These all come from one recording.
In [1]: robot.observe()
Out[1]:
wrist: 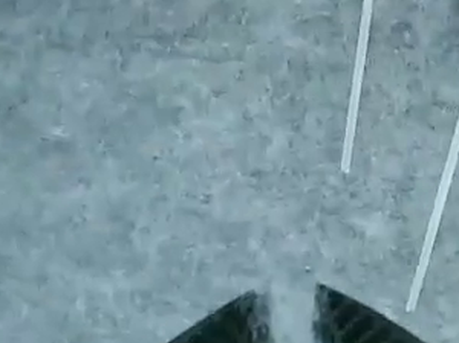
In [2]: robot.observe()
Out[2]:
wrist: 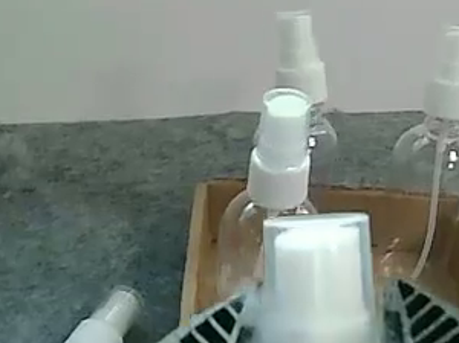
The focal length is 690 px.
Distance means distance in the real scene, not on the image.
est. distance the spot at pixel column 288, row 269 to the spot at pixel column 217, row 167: 422 mm.
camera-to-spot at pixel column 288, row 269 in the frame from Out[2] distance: 120 mm.
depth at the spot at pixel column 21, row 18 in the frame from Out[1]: 264 mm.
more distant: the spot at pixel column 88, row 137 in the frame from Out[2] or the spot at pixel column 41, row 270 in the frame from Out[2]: The spot at pixel column 88, row 137 in the frame from Out[2].
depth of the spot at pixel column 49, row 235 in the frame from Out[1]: 265 mm.
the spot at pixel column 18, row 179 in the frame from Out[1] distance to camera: 267 mm.
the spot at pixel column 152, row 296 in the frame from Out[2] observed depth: 429 mm.
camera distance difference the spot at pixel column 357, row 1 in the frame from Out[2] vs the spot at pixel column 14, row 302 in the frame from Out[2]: 140 mm.
